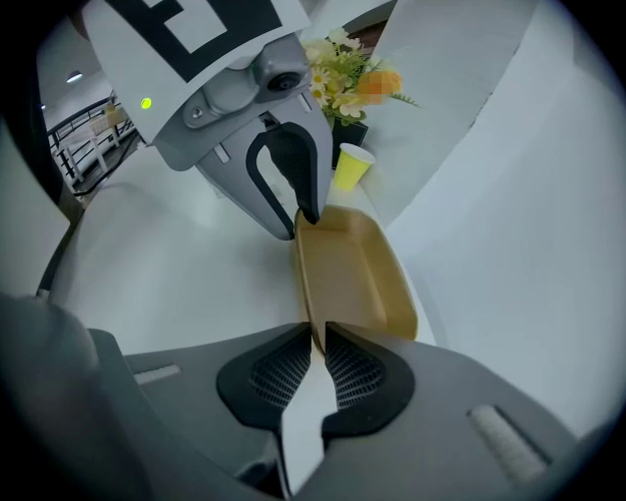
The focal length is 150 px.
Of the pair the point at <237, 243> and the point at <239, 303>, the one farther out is the point at <237, 243>.
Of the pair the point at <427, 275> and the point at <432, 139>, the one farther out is the point at <427, 275>.
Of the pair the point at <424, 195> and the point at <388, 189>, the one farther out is the point at <388, 189>.
